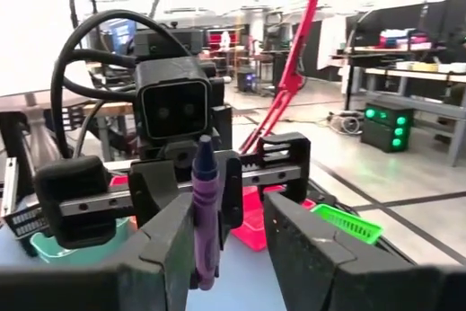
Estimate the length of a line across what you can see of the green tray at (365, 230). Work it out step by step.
Actual size ≈ 11.2 cm
Edges: (316, 206), (379, 237)
Apparent size = sqrt((379 - 316)^2 + (237 - 206)^2) = 70 px
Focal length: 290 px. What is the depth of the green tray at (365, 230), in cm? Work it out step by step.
Distance from the camera = focal length * actual size / apparent size = 290 * 11.2 / 70 = 46.4 cm
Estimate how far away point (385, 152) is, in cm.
300.7
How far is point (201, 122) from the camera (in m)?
0.208
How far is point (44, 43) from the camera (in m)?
0.546
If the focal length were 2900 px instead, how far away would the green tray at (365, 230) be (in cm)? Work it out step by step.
Distance from the camera = focal length * actual size / apparent size = 2900 * 11.2 / 70 = 464.0 cm
